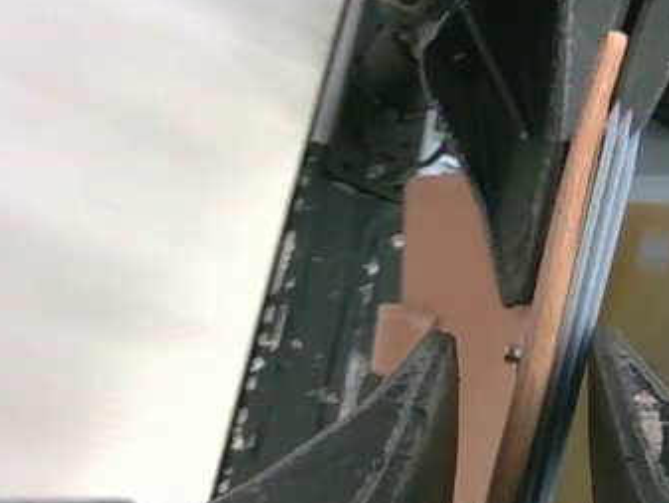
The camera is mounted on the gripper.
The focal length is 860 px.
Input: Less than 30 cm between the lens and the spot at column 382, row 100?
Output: nope
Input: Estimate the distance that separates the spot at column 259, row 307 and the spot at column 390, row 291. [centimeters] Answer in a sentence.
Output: It comes to 9 cm.
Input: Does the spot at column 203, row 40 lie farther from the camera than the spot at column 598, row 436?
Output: yep
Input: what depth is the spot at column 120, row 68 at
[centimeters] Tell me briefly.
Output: Somewhere near 59 cm.
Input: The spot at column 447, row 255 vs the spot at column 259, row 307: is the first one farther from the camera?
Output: nope
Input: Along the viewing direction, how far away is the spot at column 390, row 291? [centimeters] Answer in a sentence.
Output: It's roughly 60 cm from the lens.
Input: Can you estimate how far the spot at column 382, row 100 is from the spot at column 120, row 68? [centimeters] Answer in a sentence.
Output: I'd say 18 cm.
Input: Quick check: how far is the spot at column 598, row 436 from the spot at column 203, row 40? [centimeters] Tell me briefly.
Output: Around 55 cm.
